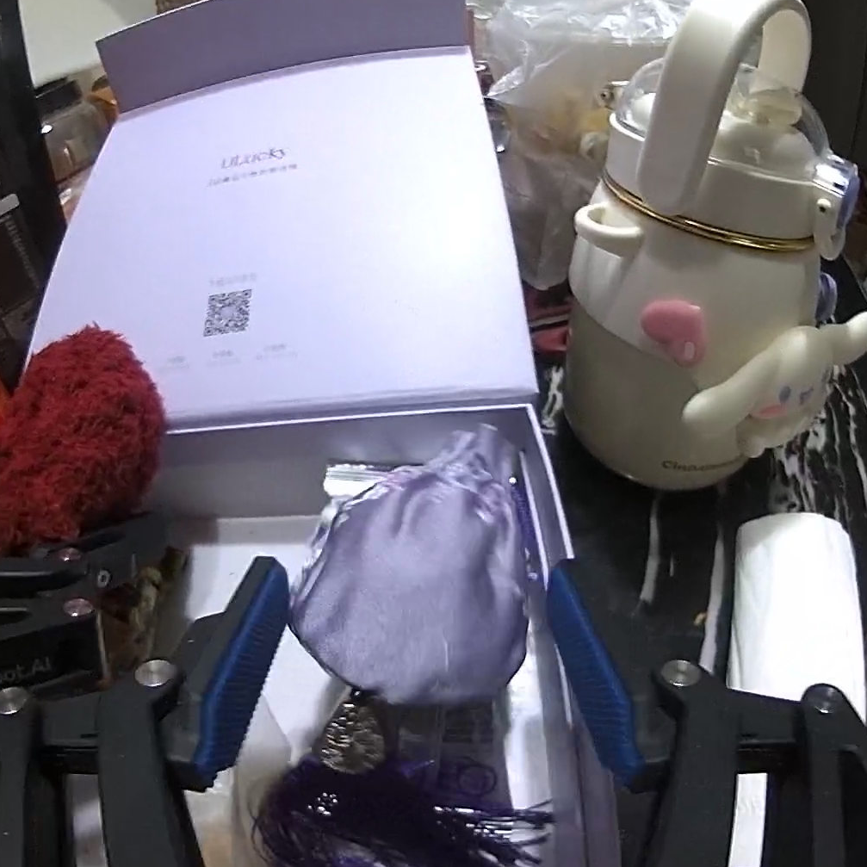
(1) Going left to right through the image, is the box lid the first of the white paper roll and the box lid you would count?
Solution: yes
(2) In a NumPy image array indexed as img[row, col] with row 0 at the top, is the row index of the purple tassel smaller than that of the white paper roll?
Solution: no
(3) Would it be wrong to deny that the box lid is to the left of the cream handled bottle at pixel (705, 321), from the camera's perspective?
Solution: yes
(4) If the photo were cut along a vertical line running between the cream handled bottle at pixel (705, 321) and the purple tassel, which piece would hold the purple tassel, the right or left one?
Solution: left
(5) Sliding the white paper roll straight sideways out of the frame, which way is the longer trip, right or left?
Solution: left
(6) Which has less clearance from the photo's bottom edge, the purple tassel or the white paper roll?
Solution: the purple tassel
